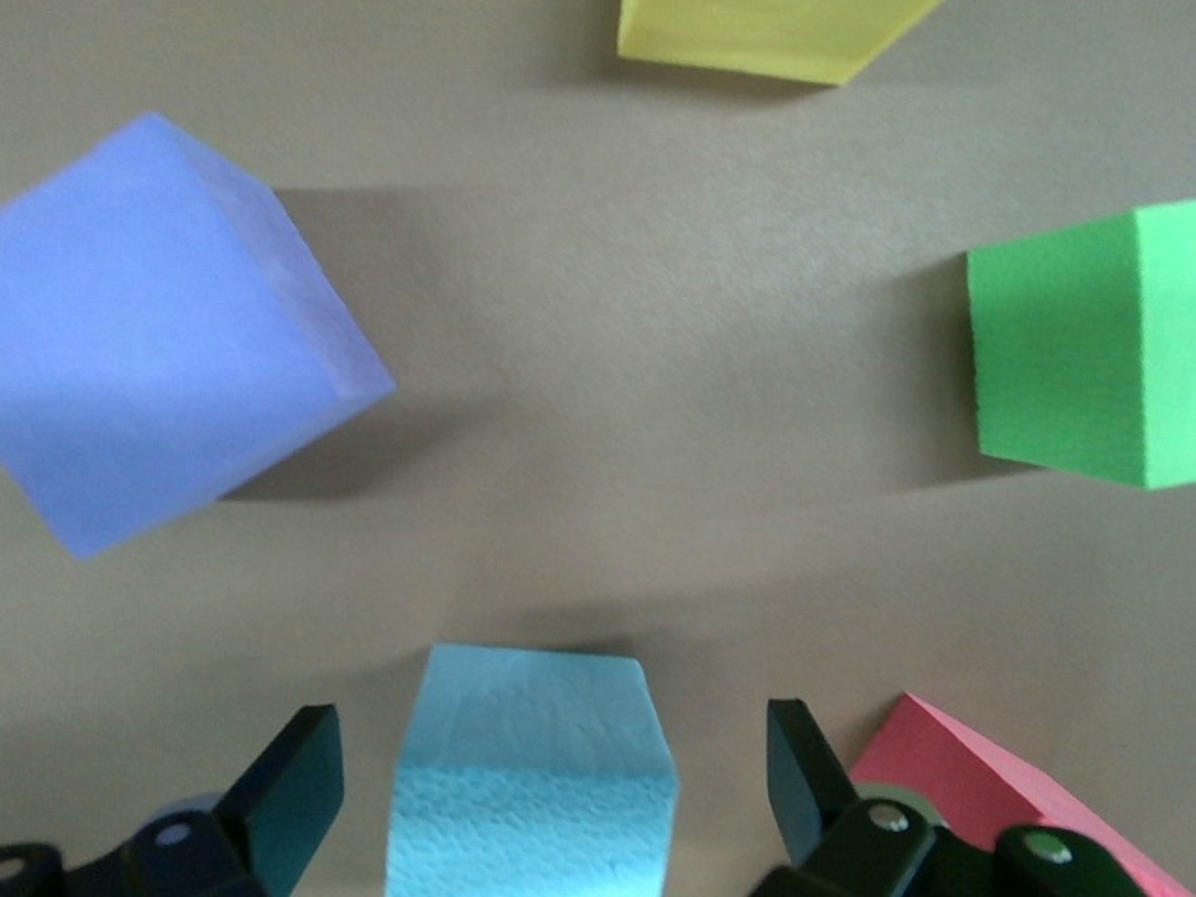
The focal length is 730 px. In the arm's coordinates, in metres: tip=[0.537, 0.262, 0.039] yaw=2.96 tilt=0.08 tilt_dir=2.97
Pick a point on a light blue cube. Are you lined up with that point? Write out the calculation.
Light blue cube: pixel (529, 770)
Going straight down, the gripper lands at: (552, 665)
Error right in the image ≈ -0.006 m
Error up in the image ≈ -0.008 m
Image right, in the arm's axes = (cos(yaw), sin(yaw)) = (cos(2.96), sin(2.96)) = (-0.984, 0.181)
Image up, in the arm's axes = (-sin(yaw), cos(yaw)) = (-0.181, -0.984)
Move = error right × image right + error up × image up = -0.006 × (-0.984, 0.181) + (-0.008) × (-0.181, -0.984) = (0.007, 0.007) m
New position = tip + move = (0.537, 0.262) + (0.007, 0.007) = (0.544, 0.269) m
Distance to move = √(0.007² + 0.007²) = 0.010 m
Lined up (within 0.02 m)? 0.010 < 0.02, so yes
